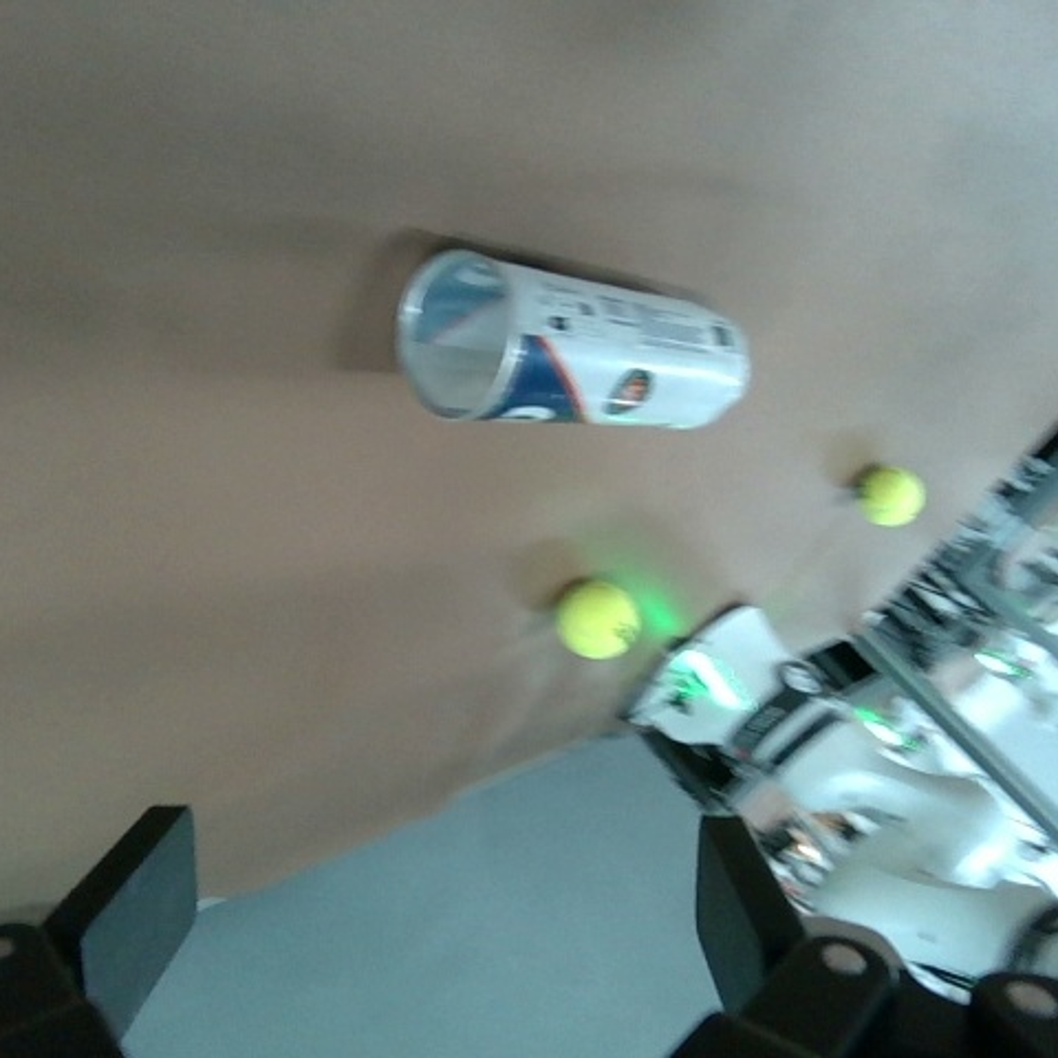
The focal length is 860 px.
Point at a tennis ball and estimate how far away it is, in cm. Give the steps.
Position in the image: (598, 622)
Opposite edges: (556, 619), (638, 619)
Size in pixels = 638 - 556 = 82 px
Real size ≈ 7.0 cm
Distance = focal length · real size / size in pixels = 860 · 7.0 / 82 = 73.4 cm
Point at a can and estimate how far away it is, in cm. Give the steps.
Position in the image: (501, 340)
Opposite edges: (556, 418), (588, 281)
Size in pixels = √((588 - 556)² + (418 - 281)²) = 141 px
Real size ≈ 7.1 cm
Distance = focal length · real size / size in pixels = 860 · 7.1 / 141 = 43.3 cm
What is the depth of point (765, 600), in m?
1.127
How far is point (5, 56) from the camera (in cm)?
25.0
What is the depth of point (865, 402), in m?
0.833
